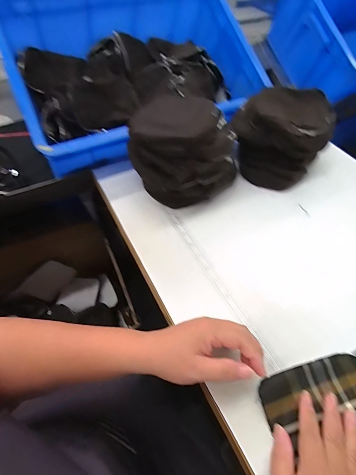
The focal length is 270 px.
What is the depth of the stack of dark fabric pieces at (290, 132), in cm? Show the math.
Edge pixels: (231, 121), (336, 121)
True span ≈ 21.3 cm
Span in the image = 336 - 231 = 105 px
Depth = focal length · true span / span in the image = 270 · 21.3 / 105 = 54.8 cm
